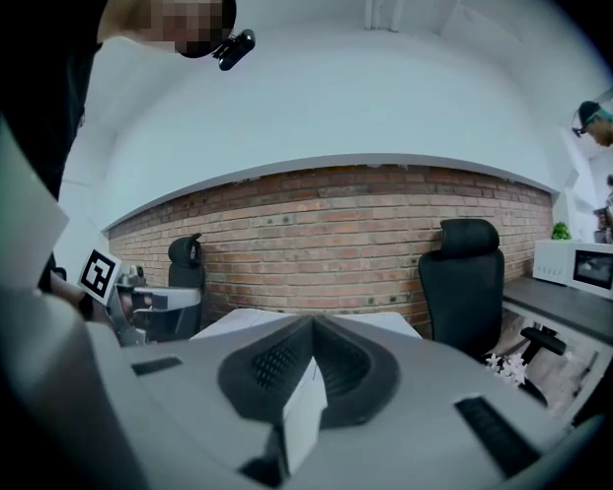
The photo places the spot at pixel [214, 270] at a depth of 799 millimeters.
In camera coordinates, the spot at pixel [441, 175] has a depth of 562 millimeters.
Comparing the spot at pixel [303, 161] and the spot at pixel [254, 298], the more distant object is the spot at pixel [254, 298].
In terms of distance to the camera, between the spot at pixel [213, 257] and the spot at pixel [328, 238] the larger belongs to the spot at pixel [213, 257].
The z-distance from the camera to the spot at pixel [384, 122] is 480 millimeters.
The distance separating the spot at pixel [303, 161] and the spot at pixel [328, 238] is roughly 355 millimeters.
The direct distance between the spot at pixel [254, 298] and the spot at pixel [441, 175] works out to 1196 millimeters.
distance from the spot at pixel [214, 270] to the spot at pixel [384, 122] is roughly 1151 millimeters
